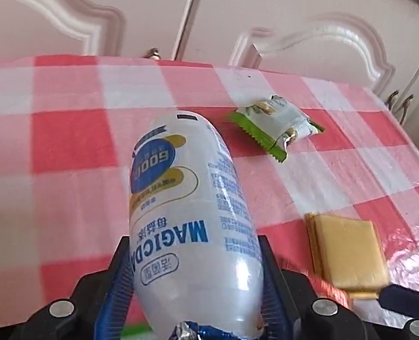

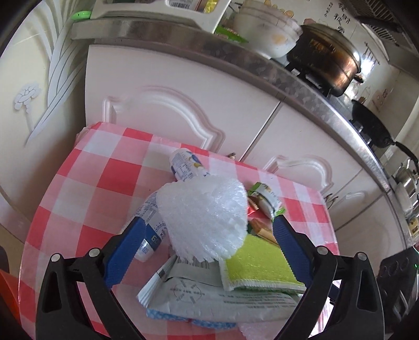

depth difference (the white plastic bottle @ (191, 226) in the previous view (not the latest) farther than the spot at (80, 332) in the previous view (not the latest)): 2.1 cm
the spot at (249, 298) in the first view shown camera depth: 8.9 cm
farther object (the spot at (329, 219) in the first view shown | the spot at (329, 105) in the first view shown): the spot at (329, 105) in the first view shown
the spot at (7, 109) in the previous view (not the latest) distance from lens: 20.0 cm
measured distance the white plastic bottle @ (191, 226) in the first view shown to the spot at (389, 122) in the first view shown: 37.0 cm
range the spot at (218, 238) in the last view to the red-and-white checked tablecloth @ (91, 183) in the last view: 18.3 cm
